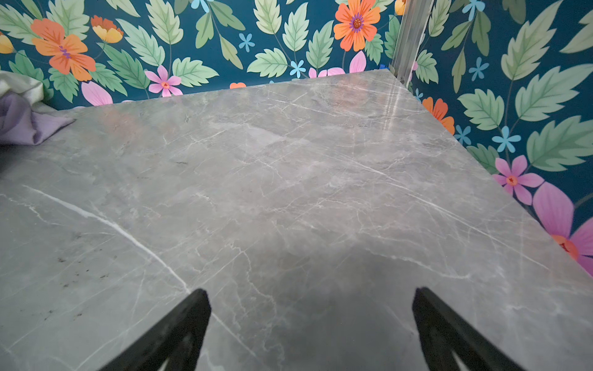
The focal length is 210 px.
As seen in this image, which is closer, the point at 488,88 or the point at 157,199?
the point at 157,199

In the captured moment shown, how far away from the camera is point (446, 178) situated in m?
0.23

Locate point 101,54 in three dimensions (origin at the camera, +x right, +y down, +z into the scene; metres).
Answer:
(-0.330, -0.184, 0.327)

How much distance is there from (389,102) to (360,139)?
0.11 metres

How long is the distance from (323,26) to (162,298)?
1.330ft

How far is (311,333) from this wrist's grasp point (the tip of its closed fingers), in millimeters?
75

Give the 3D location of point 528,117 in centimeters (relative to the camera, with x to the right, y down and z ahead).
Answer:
(26.2, -7.0, 24.7)

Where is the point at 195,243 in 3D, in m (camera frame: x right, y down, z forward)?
(-0.107, 0.056, 0.194)

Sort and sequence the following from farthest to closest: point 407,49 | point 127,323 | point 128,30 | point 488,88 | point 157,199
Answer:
point 407,49
point 128,30
point 488,88
point 157,199
point 127,323

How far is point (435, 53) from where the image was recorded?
36.6 cm

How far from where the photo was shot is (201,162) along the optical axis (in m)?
0.26

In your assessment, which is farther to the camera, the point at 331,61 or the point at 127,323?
the point at 331,61

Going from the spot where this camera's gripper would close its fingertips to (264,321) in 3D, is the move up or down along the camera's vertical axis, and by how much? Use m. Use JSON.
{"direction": "down", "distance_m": 0.048}

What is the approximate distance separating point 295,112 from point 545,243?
31.4 cm

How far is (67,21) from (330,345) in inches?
19.82

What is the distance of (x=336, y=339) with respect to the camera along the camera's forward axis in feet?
0.48

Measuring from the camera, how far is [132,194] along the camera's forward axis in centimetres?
23.4

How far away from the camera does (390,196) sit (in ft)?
0.72

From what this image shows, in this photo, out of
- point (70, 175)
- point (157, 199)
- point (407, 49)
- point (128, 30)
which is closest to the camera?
point (157, 199)

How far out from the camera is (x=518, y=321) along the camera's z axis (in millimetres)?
148

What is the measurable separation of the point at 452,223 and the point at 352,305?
0.12 m

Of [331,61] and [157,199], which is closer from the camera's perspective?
[157,199]

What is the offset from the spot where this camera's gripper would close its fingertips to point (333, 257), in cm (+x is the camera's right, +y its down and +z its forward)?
(2.2, 1.4, 8.8)

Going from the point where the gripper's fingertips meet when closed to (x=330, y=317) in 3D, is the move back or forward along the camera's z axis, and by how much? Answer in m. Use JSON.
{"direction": "forward", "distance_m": 0.059}

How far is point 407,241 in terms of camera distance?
18.9 cm

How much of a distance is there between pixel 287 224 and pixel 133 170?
214 mm

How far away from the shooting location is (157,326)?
6.6 cm
